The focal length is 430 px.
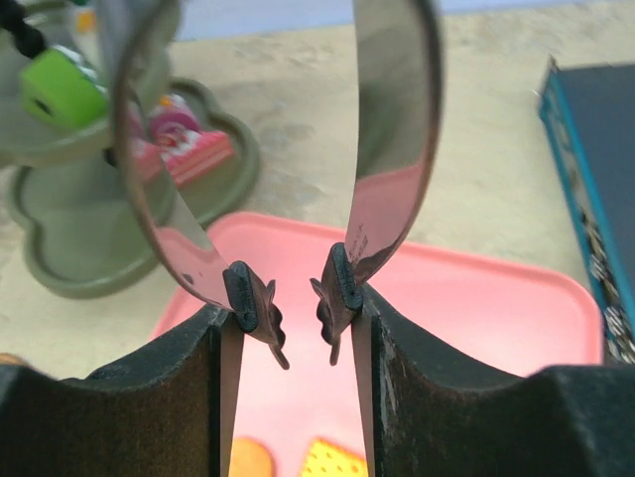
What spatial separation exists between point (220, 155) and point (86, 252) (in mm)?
159

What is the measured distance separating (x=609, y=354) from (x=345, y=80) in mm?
356

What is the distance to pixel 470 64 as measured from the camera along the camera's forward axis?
1.512 feet

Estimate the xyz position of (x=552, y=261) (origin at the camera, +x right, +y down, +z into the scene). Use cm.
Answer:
(17.6, 1.8, 32.7)

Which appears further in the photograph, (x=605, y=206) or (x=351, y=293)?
(x=605, y=206)

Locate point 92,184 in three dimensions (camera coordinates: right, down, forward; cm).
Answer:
(-24.2, -5.8, 45.4)

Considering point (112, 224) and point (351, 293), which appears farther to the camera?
point (112, 224)

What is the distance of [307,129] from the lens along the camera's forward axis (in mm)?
449

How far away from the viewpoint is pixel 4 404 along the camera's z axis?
3.4cm

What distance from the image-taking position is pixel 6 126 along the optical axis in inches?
12.16

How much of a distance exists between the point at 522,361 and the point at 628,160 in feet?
0.536

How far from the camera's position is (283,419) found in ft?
0.968

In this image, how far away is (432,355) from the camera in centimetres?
7.9

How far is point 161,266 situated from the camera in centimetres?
38.6

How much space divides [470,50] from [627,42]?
0.148m

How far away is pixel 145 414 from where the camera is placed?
5.9 centimetres

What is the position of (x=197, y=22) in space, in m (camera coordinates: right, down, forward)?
(-0.166, -0.299, 0.593)

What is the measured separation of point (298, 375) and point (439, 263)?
5.39 inches

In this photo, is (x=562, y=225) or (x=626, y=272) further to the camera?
(x=562, y=225)

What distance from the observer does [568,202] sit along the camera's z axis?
1.152 ft

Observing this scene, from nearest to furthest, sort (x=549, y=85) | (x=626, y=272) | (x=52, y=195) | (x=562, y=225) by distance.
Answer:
(x=626, y=272) < (x=562, y=225) < (x=549, y=85) < (x=52, y=195)

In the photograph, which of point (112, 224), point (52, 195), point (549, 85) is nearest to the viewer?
point (549, 85)

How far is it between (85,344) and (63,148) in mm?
169
